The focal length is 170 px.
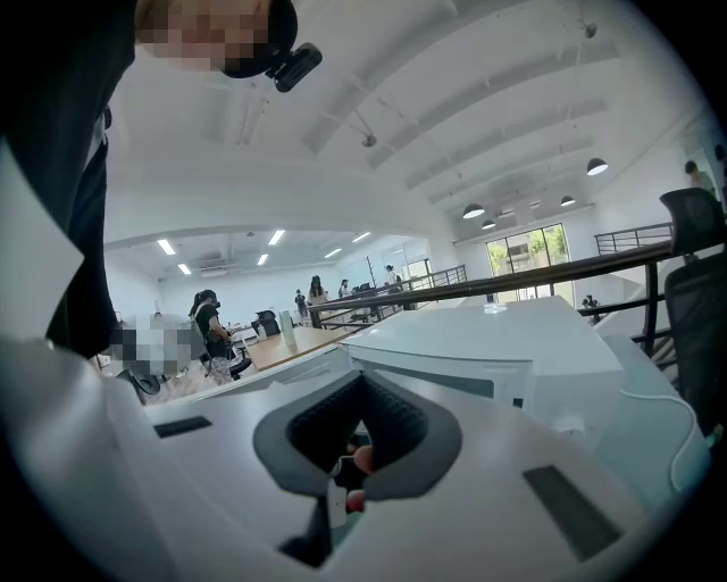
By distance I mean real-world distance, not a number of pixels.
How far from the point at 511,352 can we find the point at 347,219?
3.157m

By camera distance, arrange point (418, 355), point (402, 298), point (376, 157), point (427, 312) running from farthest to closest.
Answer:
point (376, 157), point (402, 298), point (427, 312), point (418, 355)

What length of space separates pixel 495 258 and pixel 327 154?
5692 mm

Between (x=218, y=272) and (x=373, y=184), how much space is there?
4.924m

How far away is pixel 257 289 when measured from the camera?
4.528m

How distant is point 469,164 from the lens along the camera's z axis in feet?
11.481

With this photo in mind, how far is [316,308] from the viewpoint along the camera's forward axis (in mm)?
2089

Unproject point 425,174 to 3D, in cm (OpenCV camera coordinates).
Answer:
(165.8, -309.4, 402.4)

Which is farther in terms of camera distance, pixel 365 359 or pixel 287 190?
pixel 287 190

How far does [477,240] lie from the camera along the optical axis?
5.077 meters

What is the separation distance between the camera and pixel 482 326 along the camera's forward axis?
0.875 feet

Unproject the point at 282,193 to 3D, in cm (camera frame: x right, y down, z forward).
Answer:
(-122.1, -140.3, 221.9)

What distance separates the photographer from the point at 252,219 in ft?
6.237

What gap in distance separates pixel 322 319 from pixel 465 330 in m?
2.177

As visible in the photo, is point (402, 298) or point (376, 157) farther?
point (376, 157)

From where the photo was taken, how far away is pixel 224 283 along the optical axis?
13.828 ft

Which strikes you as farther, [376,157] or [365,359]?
[376,157]

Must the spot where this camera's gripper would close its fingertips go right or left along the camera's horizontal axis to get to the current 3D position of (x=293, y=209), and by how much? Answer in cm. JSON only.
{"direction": "left", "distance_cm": 104.9}

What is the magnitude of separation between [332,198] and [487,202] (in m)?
5.520

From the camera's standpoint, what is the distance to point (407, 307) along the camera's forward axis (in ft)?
3.792

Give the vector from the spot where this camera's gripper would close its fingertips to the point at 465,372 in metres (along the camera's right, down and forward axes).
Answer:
(0.139, 0.057, 0.086)

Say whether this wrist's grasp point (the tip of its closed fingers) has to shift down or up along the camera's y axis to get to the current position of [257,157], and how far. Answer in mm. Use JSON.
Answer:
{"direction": "up", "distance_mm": 2000}

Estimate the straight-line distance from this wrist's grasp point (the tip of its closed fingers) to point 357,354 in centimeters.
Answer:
25.7

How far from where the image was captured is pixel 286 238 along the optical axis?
182.60 inches

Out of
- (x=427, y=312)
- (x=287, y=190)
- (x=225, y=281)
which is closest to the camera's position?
(x=427, y=312)

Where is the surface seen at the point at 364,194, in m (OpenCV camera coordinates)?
(-0.008, -1.990, 3.394)

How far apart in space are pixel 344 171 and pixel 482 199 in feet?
16.368
